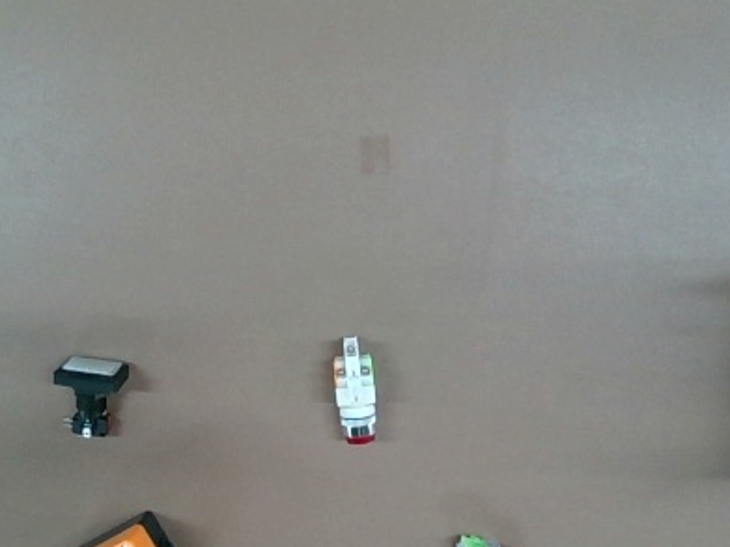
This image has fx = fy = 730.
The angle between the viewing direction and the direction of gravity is 4 degrees.
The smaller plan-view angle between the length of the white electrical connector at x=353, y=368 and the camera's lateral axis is 85 degrees.
